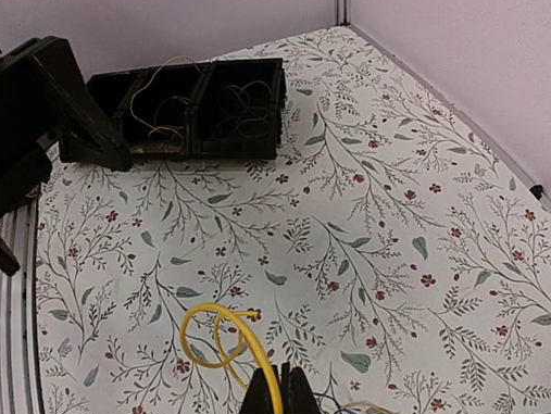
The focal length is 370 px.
Is point (259, 8) nearer the camera than point (430, 184), or is it the reverse? Point (430, 184), it seems.
Find the distance between point (239, 149) and the camera. A rough figure will do. Close to 50 centimetres.
Could you estimate how far point (96, 387) is from the camera? A rough figure will do. 35 centimetres from the camera.
From the camera, how far is point (490, 225)? A rough figure will do. 43 centimetres or so.
